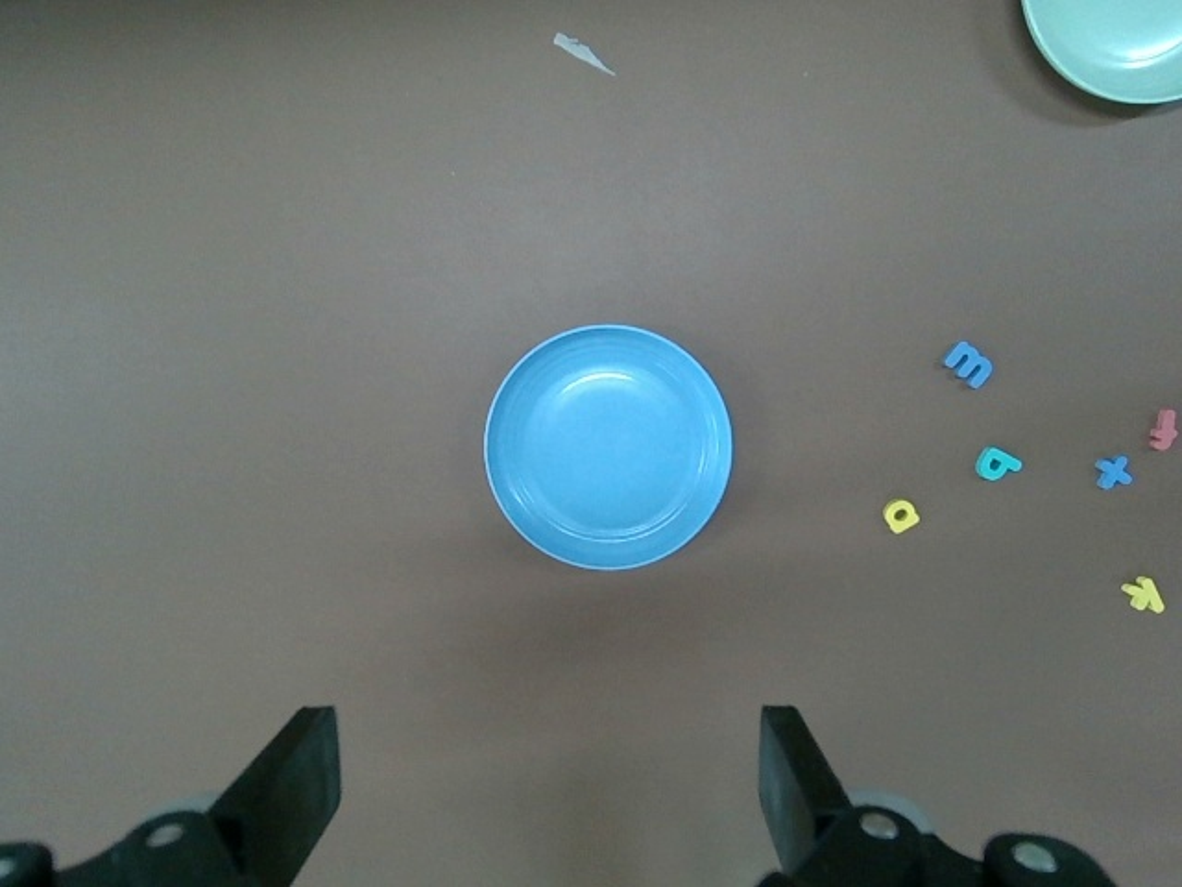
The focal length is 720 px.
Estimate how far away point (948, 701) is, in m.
0.619
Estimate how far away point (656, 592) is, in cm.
61.2
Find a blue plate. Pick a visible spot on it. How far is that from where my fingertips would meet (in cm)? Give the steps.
Where the fingertips would meet: at (551, 722), depth ≈ 16.4 cm
Blue plate: at (610, 425), depth ≈ 58.7 cm
Forward = object depth - fingertip depth = 58.7 - 16.4 = 42.3 cm
Right of the fingertips ≈ 2.1 cm
Down from the fingertips ≈ -8.3 cm
Total distance = √(forward² + right² + down²) = √(42.3² + 2.1² + (-8.3)²) = 43.2 cm
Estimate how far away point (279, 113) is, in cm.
56.3
